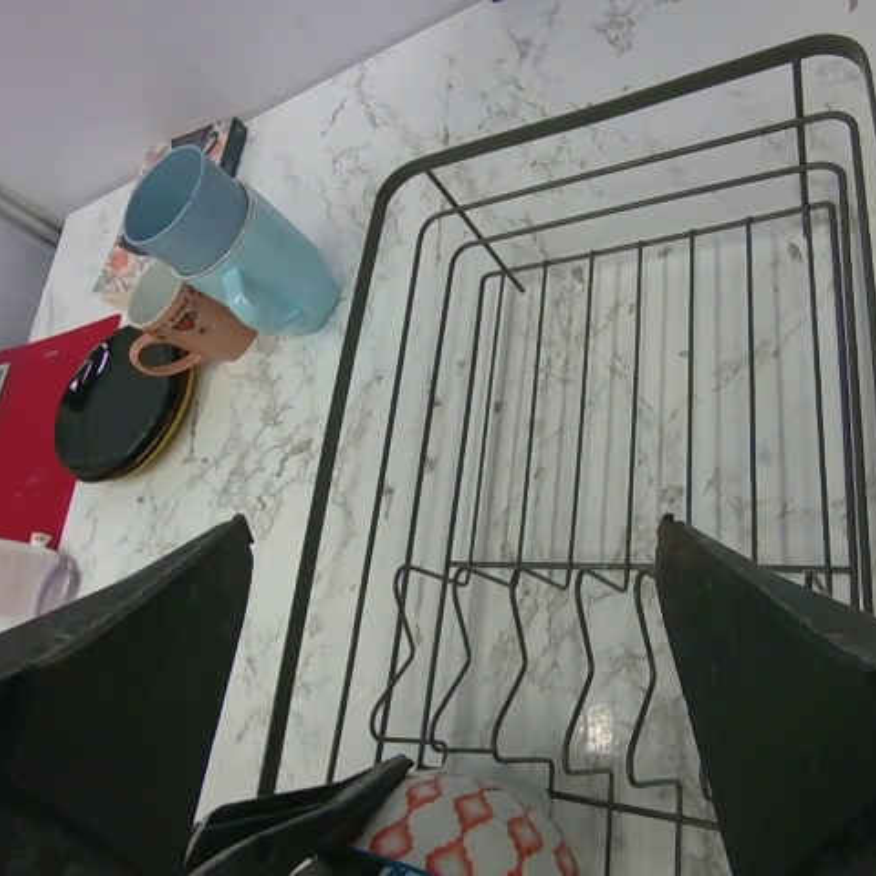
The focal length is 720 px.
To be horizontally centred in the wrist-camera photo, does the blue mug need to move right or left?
right
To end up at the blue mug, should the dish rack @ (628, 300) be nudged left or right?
left
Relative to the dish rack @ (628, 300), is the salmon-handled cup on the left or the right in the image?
left
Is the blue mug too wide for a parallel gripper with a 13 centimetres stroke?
no
